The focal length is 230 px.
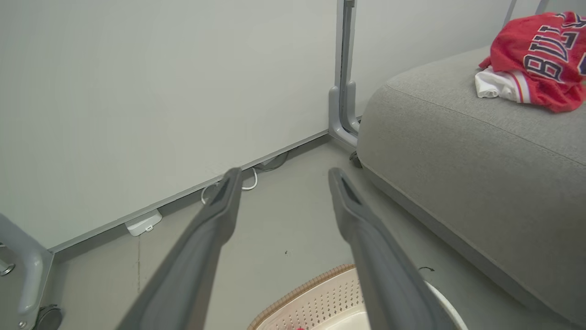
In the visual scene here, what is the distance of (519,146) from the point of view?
0.32 m

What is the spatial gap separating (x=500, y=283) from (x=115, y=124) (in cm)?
86.3

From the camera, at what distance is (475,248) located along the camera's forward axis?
403mm

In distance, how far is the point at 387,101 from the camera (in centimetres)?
50.9

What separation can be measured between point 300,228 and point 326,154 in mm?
346

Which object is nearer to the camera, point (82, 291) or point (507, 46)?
point (507, 46)

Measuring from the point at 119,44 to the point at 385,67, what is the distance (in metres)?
0.84

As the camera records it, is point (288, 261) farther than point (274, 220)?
No

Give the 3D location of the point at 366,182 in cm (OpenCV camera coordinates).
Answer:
(24.2, 7.8, 73.7)

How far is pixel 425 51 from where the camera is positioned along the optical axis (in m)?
0.94

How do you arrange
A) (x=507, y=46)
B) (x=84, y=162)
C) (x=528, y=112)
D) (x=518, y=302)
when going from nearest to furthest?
1. (x=528, y=112)
2. (x=507, y=46)
3. (x=518, y=302)
4. (x=84, y=162)

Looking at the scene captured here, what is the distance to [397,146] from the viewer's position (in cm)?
50.0

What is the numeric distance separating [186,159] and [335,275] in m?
0.49

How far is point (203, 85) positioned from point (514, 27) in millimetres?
634

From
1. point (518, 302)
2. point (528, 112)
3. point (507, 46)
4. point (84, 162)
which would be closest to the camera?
point (528, 112)

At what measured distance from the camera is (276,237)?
2.007 ft

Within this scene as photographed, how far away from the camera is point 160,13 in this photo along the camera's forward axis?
1.447 ft

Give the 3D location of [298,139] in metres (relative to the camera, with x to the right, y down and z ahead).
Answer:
(0.018, -0.071, 0.816)

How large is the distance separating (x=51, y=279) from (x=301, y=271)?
0.68 m

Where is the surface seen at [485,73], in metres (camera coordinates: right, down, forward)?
(0.348, -0.156, 0.394)

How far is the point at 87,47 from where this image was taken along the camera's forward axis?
1.335ft

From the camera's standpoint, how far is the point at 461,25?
0.97 metres
